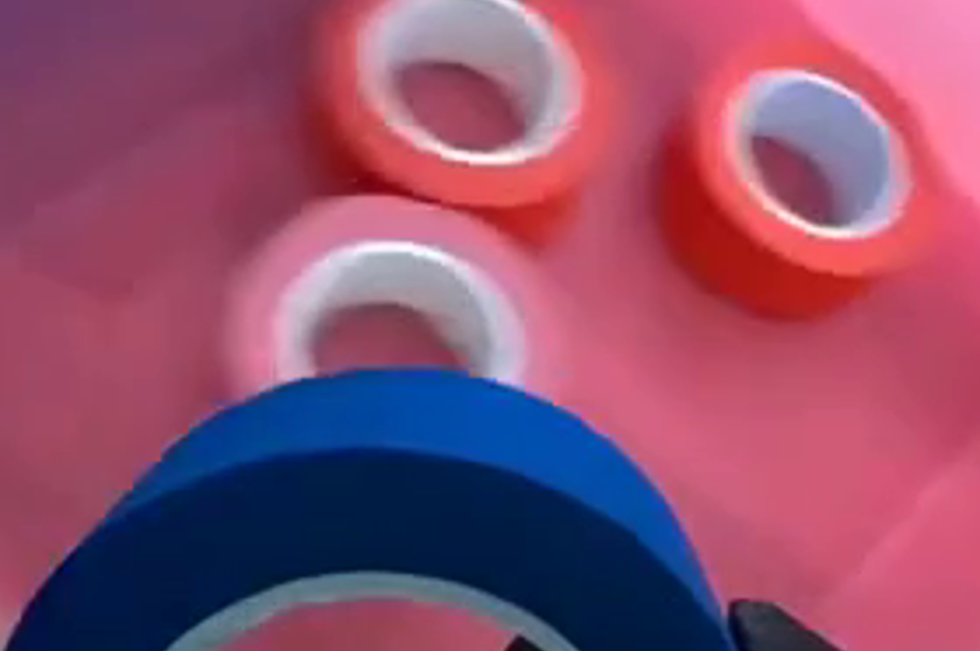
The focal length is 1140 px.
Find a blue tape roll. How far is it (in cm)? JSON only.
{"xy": [383, 481], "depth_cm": 8.2}
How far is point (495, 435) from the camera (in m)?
0.088
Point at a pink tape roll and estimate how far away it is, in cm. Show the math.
Location: (376, 250)
Endpoints: (236, 294), (547, 298)
Apparent size = √((547 - 236)² + (298 - 294)²) = 311 px
Actual size ≈ 5.9 cm
Depth = focal length × actual size / apparent size = 1140 × 5.9 / 311 = 21.6 cm
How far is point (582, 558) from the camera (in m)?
0.084
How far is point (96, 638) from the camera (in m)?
0.084
